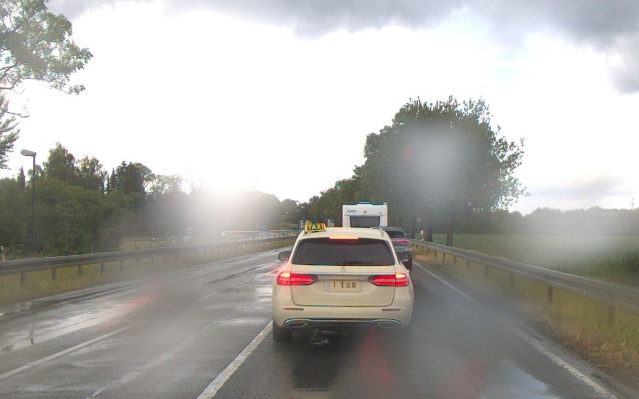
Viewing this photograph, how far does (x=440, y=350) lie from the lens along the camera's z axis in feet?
32.7

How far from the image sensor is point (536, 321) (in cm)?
1292

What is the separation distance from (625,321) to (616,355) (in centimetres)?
269

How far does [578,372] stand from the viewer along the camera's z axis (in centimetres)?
842

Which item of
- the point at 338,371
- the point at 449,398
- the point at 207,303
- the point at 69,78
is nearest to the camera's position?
the point at 449,398

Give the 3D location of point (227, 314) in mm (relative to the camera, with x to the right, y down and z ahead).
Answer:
(-1583, 1902, 14466)

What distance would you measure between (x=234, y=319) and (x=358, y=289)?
14.6ft

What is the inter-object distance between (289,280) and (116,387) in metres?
2.68

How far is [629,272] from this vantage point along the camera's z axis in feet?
111

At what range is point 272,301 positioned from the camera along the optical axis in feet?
32.4

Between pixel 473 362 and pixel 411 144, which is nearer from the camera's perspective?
pixel 473 362

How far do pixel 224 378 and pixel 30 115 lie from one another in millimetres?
20598

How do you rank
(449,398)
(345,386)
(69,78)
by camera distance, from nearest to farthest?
(449,398) → (345,386) → (69,78)

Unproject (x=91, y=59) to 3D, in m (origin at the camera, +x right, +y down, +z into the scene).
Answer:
(-7.68, -4.49, 28.79)

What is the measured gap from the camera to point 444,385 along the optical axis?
783cm

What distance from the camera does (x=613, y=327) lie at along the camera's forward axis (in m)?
10.8

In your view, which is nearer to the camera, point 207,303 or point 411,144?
point 207,303

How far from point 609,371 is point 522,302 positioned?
692 cm

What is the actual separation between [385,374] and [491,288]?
10.3 m

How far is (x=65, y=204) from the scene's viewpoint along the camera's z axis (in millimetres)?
57913

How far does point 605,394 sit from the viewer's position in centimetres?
728

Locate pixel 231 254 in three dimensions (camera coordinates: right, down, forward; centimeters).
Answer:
(-474, 284, 4530)
